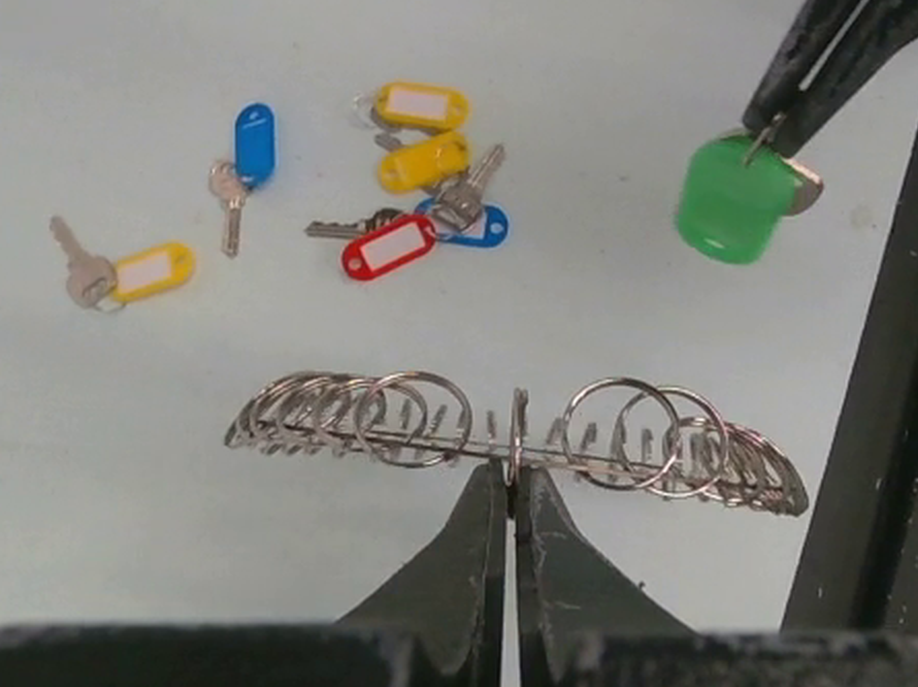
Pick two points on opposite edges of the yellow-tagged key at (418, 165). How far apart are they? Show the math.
Actual span ≈ 4.6 cm
Edge pixels: (381, 179), (466, 148)
Span in pixels = √((466 - 381)² + (179 - 148)²) = 90 px
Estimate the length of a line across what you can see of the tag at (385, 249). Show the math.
Actual span ≈ 4.9 cm
Edge pixels: (344, 269), (434, 226)
Span in pixels = √((434 - 344)² + (269 - 226)²) = 100 px
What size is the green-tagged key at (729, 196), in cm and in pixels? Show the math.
Actual span ≈ 2.1 cm
Edge pixels: (687, 172), (776, 223)
Span in pixels = √((776 - 687)² + (223 - 172)²) = 103 px
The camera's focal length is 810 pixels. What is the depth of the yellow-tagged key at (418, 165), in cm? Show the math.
Depth = focal length × actual span / span in pixels = 810 × 4.6 / 90 = 41.4 cm
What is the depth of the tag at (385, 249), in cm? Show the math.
Depth = focal length × actual span / span in pixels = 810 × 4.9 / 100 = 39.7 cm
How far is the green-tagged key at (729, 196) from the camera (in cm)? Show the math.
Depth = focal length × actual span / span in pixels = 810 × 2.1 / 103 = 16.5 cm
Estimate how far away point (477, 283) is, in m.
0.40
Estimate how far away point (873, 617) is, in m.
0.37
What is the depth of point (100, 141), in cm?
42.2
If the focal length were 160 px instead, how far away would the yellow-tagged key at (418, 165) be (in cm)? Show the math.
Depth = focal length × actual span / span in pixels = 160 × 4.6 / 90 = 8.2 cm
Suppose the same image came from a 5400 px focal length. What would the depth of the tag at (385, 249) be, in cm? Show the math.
Depth = focal length × actual span / span in pixels = 5400 × 4.9 / 100 = 264.6 cm
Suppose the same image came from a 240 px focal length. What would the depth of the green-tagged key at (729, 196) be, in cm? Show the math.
Depth = focal length × actual span / span in pixels = 240 × 2.1 / 103 = 4.9 cm
